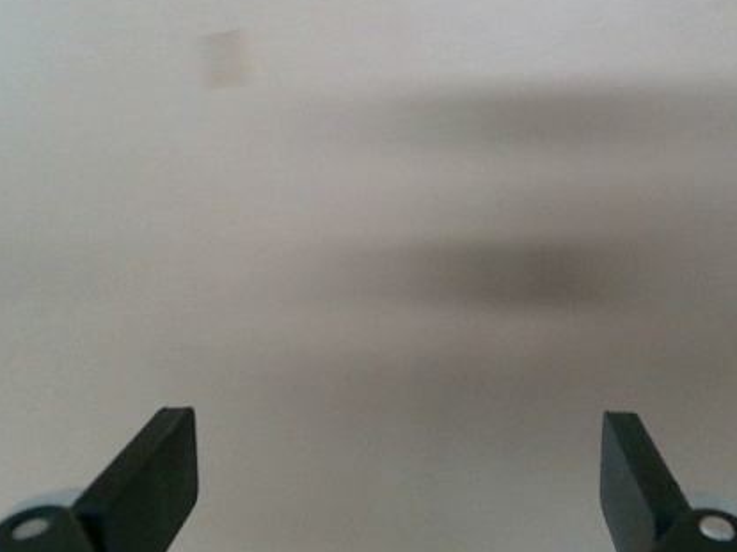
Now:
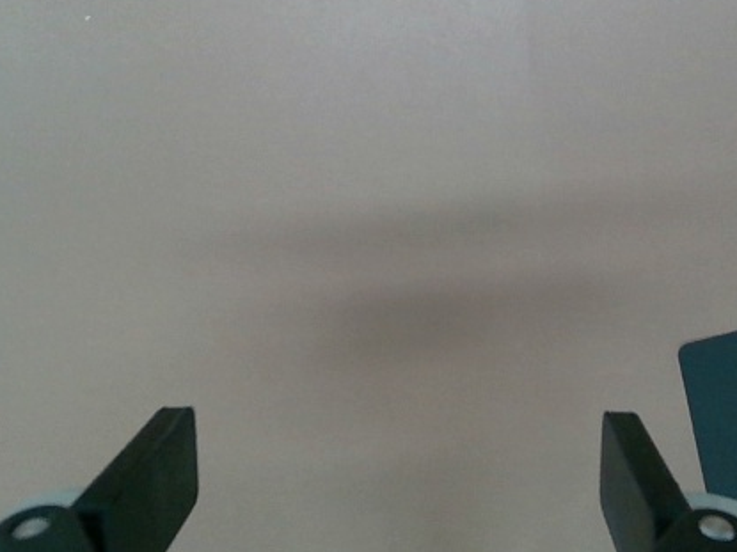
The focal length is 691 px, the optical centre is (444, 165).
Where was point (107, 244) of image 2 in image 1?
out of view
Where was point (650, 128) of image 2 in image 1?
[579, 343]
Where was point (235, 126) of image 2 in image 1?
[2, 279]
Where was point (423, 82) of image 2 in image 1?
[247, 246]
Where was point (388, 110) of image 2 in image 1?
[199, 280]
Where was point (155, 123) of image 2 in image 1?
out of view
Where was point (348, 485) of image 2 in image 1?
out of view
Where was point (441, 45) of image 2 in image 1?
[271, 197]
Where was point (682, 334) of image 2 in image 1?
out of view
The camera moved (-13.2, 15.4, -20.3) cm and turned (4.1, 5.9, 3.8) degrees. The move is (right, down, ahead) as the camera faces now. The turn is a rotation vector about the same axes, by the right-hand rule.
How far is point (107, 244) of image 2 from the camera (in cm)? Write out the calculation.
Match in image 1: out of view, so can't triangulate
Depth ~ 61.1 cm
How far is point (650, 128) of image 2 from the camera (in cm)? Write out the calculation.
Match in image 1: (579, 343)
Lens distortion: small
Without the rotation = (579, 343) rotated by (-4.1, -5.9, -3.8) degrees = (522, 386)
Parallax in y = 386 - 128 = 258 px
Pixels from centre = 386 - 165 = 221 px
Depth = (focal length * move down - pixels from centre * move ahead) / parallax = (691 * 15.4 - 221 * (-20.3)) / 258 = (10641.4 - (-4486.3)) / 258 = 15127.7 / 258 = 58.6 cm
